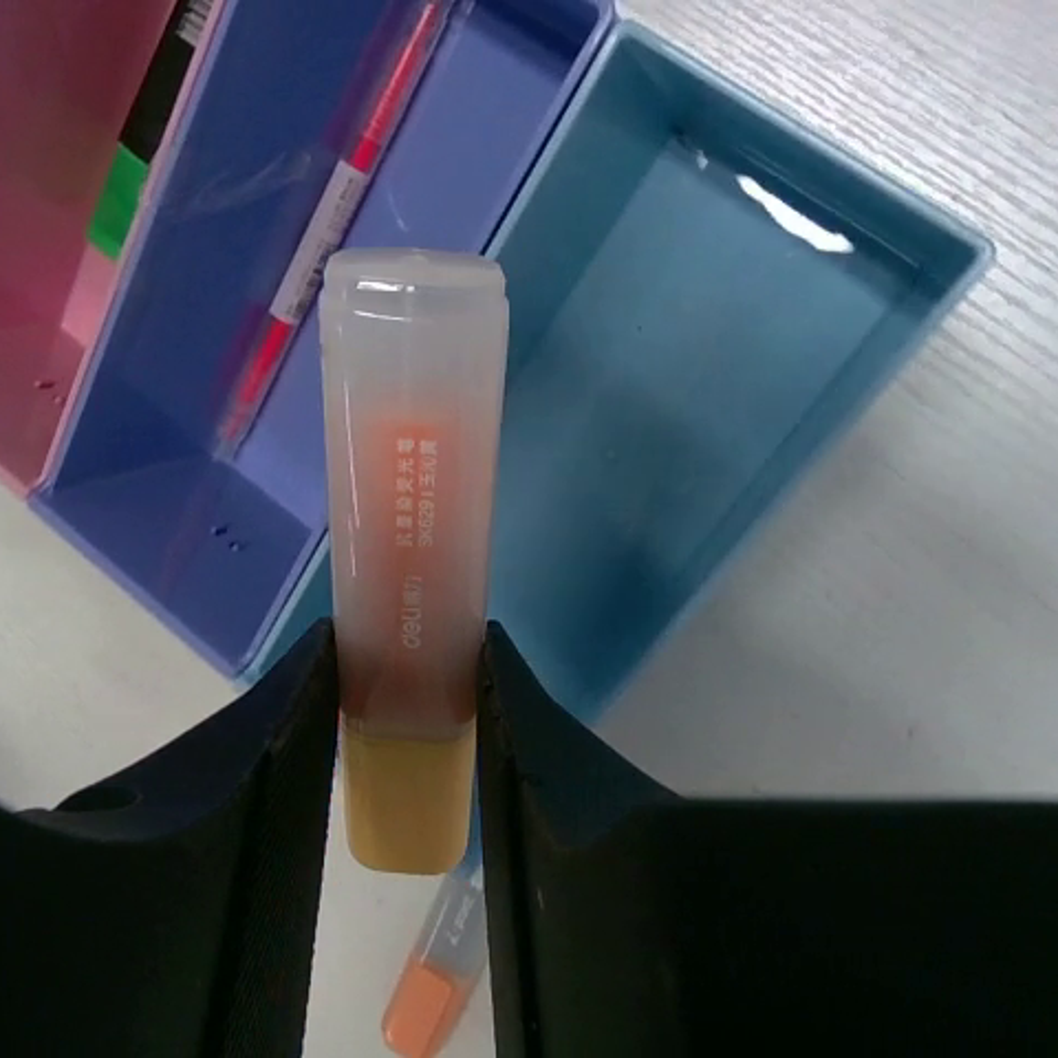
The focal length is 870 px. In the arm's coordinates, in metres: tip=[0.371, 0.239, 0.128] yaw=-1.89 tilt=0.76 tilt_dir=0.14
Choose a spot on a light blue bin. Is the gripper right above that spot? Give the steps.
Light blue bin: pixel (724, 285)
Spot straight below the gripper: (411, 638)
Gap right in the picture ≈ 0.037 m
Gap up in the picture ≈ 0.065 m
Picture right, in the arm's axes = (cos(yaw), sin(yaw)) = (cos(-1.89), sin(-1.89)) = (-0.314, -0.949)
Picture up, in the arm's axes = (-sin(yaw), cos(yaw)) = (0.949, -0.314)
Move = gap right * picture right + gap up * picture up = 0.037 * (-0.314, -0.949) + 0.065 * (0.949, -0.314) = (0.050, -0.056) m
New position = tip + move = (0.371, 0.239) + (0.050, -0.056) = (0.421, 0.183) m
Length of the move = sqrt(0.050^2 + (-0.056)^2) = 0.075 m
Lined up (within 0.02 m)? 0.075 >= 0.02, so no
